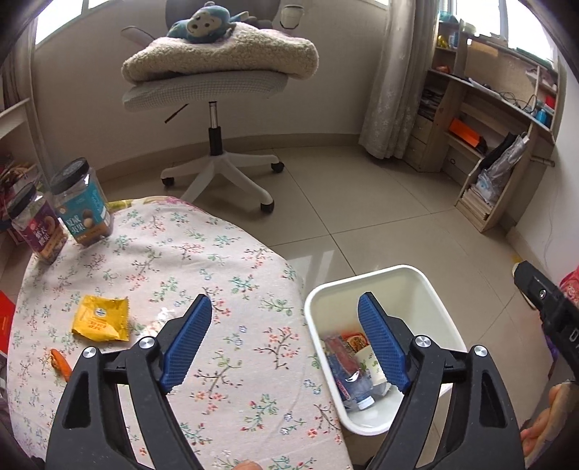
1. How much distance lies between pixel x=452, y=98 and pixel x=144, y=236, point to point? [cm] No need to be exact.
Approx. 164 centimeters
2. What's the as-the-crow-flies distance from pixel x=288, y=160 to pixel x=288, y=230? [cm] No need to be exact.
Approx. 54 centimeters
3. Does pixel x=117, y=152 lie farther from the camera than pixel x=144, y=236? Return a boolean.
True
